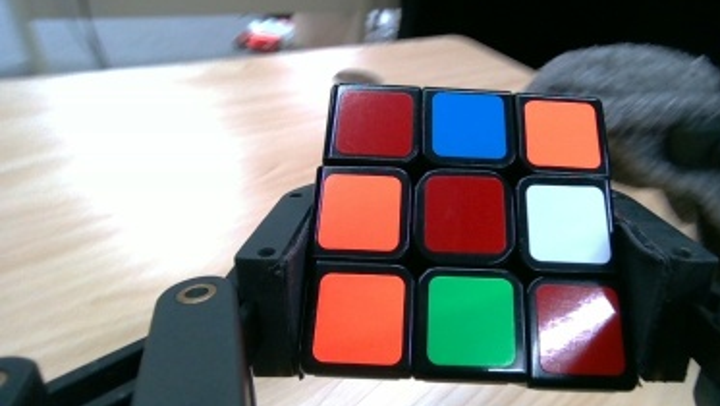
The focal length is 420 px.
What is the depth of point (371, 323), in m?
0.082
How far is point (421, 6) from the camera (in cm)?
138.7
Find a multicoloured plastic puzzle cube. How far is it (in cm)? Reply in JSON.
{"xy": [464, 289], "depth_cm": 8.2}
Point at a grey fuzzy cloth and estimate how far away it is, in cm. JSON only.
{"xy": [657, 86], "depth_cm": 20.5}
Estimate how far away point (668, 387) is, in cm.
21.2
